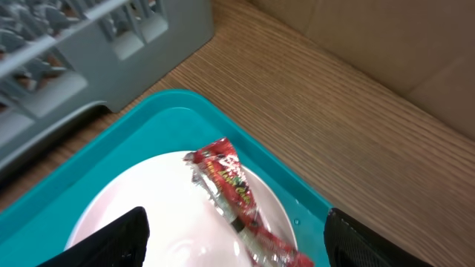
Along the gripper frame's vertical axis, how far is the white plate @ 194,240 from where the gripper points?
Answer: 11 cm down.
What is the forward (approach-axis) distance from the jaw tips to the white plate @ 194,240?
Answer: 8 cm.
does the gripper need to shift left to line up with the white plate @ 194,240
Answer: Yes.
